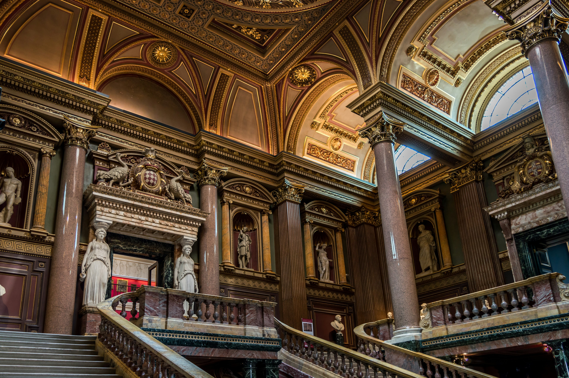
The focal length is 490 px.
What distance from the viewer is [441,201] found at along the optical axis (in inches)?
687

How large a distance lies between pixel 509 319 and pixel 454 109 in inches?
369

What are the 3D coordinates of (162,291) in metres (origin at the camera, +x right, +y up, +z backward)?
(-2.11, -1.77, -8.55)

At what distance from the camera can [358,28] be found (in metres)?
14.5

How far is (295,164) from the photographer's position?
17.2 meters

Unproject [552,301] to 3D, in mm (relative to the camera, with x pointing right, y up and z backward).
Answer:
(4669, -1967, -8609)

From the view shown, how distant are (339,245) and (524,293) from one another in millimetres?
9481

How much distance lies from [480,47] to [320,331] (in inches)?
418

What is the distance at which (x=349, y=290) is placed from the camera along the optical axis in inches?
695

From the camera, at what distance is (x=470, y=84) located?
55.5 feet

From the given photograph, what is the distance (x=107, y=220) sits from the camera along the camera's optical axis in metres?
12.5

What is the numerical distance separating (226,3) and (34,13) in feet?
16.7

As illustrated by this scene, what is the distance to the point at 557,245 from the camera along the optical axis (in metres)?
13.7

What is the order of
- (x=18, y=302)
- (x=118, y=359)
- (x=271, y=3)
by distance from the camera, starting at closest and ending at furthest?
(x=118, y=359), (x=18, y=302), (x=271, y=3)

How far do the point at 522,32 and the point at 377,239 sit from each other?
10.0 m

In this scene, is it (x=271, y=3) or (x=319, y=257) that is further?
(x=319, y=257)

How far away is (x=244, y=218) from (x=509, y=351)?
361 inches

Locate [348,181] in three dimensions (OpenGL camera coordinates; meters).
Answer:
(2.40, 0.27, -18.53)

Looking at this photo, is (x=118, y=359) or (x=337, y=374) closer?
(x=118, y=359)

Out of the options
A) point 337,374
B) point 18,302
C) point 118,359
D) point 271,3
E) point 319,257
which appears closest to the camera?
point 118,359

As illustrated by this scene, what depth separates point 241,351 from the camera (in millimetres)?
8844

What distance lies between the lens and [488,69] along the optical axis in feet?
55.0
